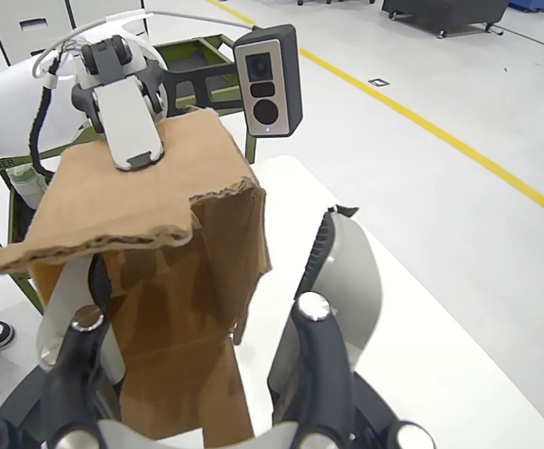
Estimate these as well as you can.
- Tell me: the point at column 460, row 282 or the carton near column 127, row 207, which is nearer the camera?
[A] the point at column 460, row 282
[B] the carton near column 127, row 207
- [B] the carton near column 127, row 207
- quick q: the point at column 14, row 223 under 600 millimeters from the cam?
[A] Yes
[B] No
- [B] No
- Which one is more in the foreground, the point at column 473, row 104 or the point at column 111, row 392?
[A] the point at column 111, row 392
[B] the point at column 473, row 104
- [A] the point at column 111, row 392
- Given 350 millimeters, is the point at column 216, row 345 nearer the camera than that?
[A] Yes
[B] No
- [A] Yes
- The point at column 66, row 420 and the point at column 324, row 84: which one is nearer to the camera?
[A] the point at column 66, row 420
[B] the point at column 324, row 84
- [A] the point at column 66, row 420
